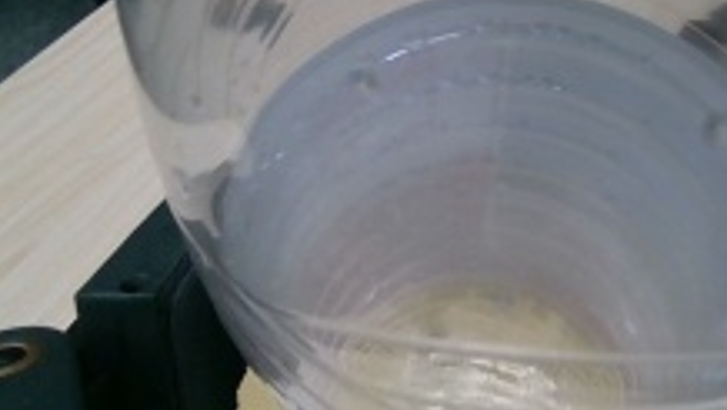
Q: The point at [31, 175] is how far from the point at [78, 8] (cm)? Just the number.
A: 114
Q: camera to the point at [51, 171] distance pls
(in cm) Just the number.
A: 44
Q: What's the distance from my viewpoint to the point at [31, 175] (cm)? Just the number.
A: 44
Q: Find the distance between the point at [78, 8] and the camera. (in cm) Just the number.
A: 146
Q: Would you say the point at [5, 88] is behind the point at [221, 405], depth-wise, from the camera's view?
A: yes
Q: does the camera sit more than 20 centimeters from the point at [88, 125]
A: yes
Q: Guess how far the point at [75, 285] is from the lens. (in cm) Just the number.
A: 40
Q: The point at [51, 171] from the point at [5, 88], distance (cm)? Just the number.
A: 8
